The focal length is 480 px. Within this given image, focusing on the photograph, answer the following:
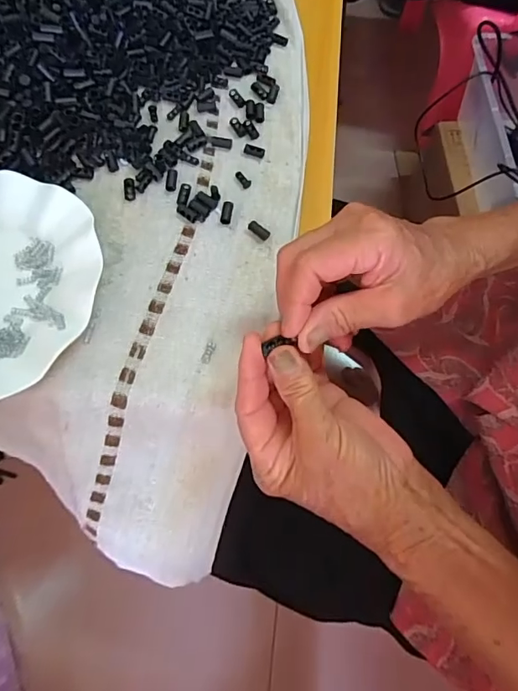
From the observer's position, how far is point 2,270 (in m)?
0.377

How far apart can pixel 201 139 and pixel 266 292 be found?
15.6cm

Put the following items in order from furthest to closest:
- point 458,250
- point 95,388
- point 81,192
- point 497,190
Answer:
point 497,190 → point 81,192 → point 95,388 → point 458,250

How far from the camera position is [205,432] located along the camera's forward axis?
37.0cm

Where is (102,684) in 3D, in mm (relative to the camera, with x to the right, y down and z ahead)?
(-206, 428, 774)

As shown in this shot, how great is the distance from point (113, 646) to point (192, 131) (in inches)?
28.62

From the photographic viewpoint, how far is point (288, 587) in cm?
43.7

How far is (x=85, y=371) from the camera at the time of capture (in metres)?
0.363

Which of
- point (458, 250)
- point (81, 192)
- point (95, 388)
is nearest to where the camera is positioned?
point (458, 250)

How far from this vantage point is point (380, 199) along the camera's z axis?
0.953m

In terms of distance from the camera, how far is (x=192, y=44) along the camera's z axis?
417 mm

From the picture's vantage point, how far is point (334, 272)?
0.872 feet

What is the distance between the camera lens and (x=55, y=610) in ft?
2.666

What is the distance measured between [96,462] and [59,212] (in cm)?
19.4

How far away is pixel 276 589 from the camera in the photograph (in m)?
0.436

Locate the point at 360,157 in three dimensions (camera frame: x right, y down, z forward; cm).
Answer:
(21.9, -41.6, 95.6)

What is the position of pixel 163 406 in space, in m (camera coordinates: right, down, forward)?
(-0.067, 0.035, 0.362)

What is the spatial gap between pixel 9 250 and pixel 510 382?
1.302 feet

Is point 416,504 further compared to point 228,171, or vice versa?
point 228,171

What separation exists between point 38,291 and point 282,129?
0.817ft

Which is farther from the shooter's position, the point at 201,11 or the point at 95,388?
the point at 201,11

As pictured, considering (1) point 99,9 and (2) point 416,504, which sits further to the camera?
(1) point 99,9

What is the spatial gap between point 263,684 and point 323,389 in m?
0.618
